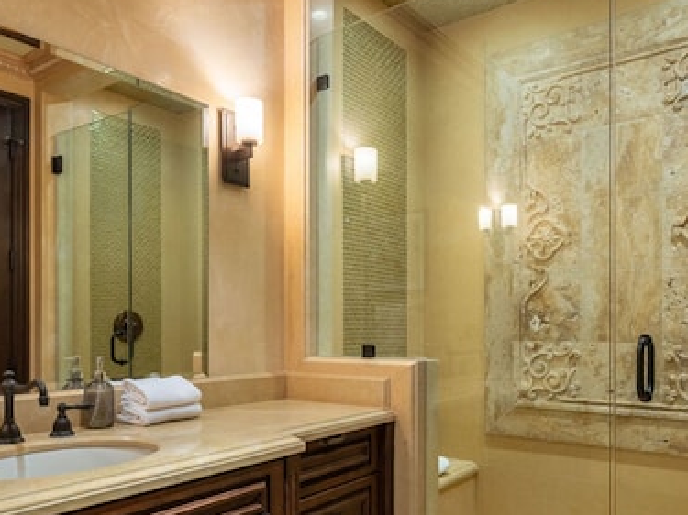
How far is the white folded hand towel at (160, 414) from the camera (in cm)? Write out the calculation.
Opposite edges: (117, 418), (201, 413)
True span ≈ 24.6 cm
Span in pixels = √((201 - 117)² + (418 - 413)²) = 84 px
Focal length ≈ 580 px
Distance = focal length · true span / span in pixels = 580 · 24.6 / 84 = 169.9 cm
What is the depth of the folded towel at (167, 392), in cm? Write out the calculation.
Opposite edges: (123, 398), (200, 390)
True span ≈ 22.9 cm
Span in pixels = √((200 - 123)² + (398 - 390)²) = 77 px
Distance = focal length · true span / span in pixels = 580 · 22.9 / 77 = 172.5 cm
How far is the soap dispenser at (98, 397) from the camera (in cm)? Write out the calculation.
Opposite edges: (98, 357), (98, 429)
True span ≈ 20.2 cm
Span in pixels = 429 - 357 = 72 px
Distance = focal length · true span / span in pixels = 580 · 20.2 / 72 = 162.7 cm
